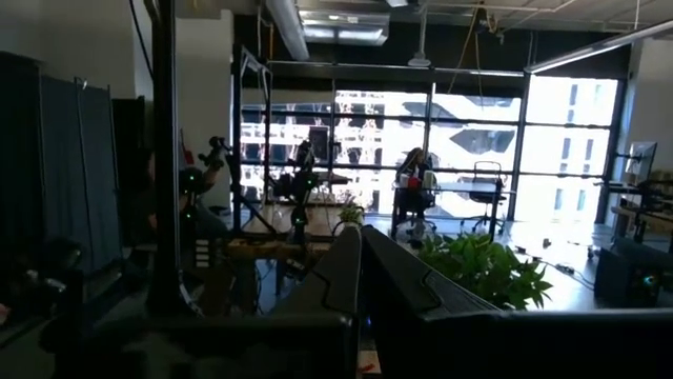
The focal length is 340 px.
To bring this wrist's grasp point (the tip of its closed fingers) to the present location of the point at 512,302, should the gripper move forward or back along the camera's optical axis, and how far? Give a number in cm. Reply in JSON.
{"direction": "forward", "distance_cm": 46.9}

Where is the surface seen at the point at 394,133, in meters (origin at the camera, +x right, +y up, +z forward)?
(0.828, 0.724, 4.586)

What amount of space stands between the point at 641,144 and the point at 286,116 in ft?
13.207

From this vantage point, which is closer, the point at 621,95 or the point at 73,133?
the point at 73,133

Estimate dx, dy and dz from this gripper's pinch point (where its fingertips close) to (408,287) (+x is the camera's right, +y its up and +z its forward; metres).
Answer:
(0.004, -0.001, -0.041)

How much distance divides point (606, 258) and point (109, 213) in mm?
4475

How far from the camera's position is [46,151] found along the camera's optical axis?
7.879 feet

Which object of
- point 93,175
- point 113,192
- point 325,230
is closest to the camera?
point 325,230

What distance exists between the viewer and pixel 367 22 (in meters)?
3.738

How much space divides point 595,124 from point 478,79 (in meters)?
1.656

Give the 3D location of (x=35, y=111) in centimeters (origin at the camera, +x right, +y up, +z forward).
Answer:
(-202.4, 51.7, 230.1)

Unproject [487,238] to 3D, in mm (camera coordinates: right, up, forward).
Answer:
(291, -96, 642)

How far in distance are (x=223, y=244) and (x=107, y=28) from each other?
111.46 inches

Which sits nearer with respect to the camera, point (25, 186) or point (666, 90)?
point (25, 186)

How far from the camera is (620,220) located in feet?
10.720

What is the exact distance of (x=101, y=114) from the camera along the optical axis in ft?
9.630

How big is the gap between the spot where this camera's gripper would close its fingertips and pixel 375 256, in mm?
24

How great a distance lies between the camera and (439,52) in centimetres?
440.5

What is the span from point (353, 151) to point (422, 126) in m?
0.964

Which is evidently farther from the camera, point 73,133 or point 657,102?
point 657,102

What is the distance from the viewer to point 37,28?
9.887 ft

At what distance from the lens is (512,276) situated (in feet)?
1.943

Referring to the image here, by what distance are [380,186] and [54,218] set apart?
3469mm

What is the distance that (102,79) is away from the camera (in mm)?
3287

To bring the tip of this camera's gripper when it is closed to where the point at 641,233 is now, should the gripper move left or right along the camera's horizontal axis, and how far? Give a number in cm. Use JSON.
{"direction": "right", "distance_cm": 277.7}

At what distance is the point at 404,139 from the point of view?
459.2cm

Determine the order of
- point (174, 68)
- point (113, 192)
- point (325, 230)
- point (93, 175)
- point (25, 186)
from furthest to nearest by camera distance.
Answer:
point (113, 192) > point (93, 175) > point (25, 186) > point (325, 230) > point (174, 68)
